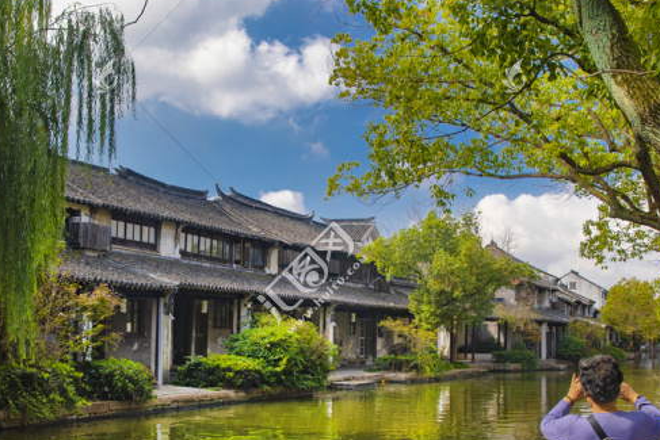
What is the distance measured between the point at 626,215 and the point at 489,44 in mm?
3812

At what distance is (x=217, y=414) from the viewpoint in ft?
51.5

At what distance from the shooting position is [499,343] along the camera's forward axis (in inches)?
1590

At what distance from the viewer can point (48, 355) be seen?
13946mm

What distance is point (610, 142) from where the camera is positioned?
1016cm

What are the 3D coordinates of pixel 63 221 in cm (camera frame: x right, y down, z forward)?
(-383, 3, 1052)

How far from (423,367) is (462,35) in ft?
66.1

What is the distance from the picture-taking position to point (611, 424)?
11.3 feet

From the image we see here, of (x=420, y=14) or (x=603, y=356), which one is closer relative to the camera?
(x=603, y=356)

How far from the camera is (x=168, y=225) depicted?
23810mm

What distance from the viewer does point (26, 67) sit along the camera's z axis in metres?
9.42

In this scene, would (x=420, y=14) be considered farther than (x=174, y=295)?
No

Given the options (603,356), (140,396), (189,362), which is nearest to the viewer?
(603,356)

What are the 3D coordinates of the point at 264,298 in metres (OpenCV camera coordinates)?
(-2.21, 2.68, 24.77)

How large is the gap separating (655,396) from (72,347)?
15775mm

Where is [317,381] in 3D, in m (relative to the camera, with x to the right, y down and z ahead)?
(-0.36, 4.65, 20.91)

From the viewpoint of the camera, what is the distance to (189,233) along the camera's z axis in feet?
81.9

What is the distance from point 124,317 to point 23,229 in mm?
11851

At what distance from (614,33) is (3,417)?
11.6 meters

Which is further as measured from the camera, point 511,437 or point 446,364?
point 446,364

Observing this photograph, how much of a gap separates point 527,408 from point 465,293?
38.1ft

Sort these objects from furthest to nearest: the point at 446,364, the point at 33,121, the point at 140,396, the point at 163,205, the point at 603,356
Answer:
the point at 446,364
the point at 163,205
the point at 140,396
the point at 33,121
the point at 603,356

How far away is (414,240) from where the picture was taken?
105ft
